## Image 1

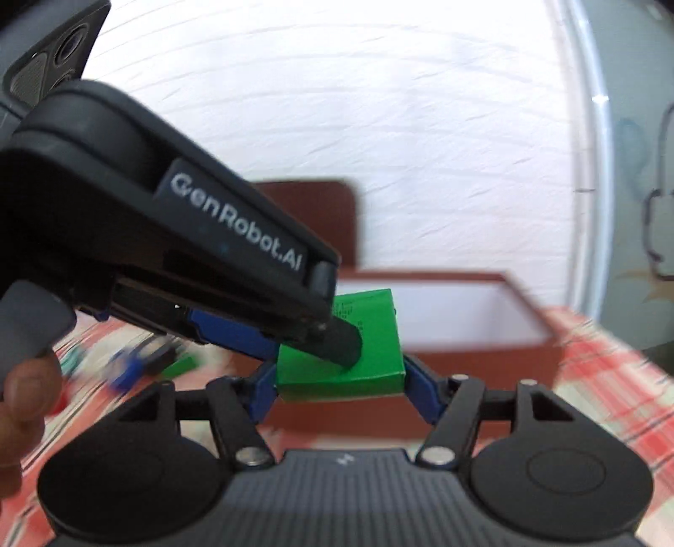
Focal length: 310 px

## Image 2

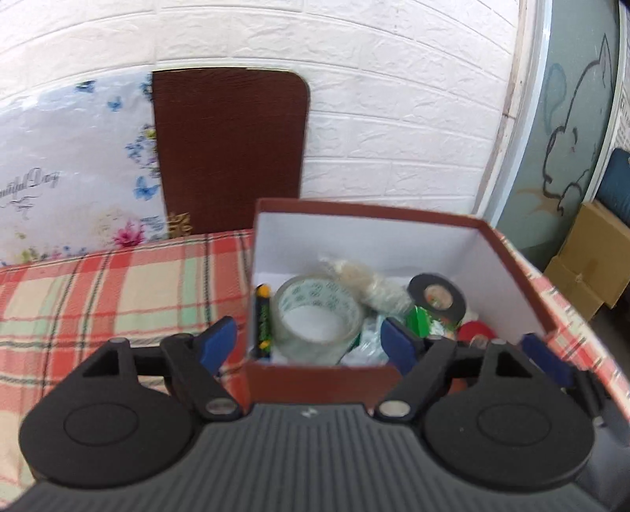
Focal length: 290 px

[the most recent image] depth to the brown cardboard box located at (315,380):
17 centimeters
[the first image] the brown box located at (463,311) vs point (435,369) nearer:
point (435,369)
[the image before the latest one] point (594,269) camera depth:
52 centimeters
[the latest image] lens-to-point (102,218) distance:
34 centimeters
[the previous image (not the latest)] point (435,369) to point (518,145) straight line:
51 centimeters
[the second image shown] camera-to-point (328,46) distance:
34 centimeters
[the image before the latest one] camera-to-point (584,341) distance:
34 centimeters
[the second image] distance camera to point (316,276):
30 centimeters
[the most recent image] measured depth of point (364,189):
50 centimeters
